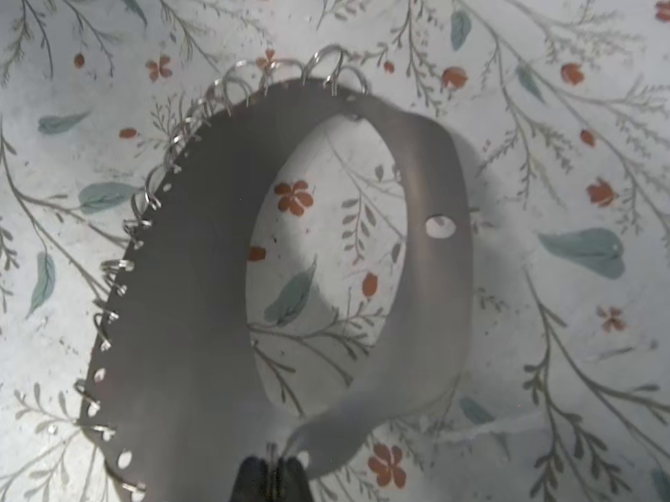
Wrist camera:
distance from camera to the point at (426, 427)	181 millimetres.
distance from camera to the point at (152, 379)	172 millimetres.
distance from camera to the point at (65, 432)	170 millimetres.
distance from camera to the point at (271, 197)	200 millimetres.
distance from camera to the point at (79, 9)	220 millimetres.
distance from camera to the point at (467, 3)	233 millimetres.
lens-to-point at (346, 474) distance	174 millimetres.
Euclidean distance the point at (346, 474) to the point at (65, 432)	108 millimetres.
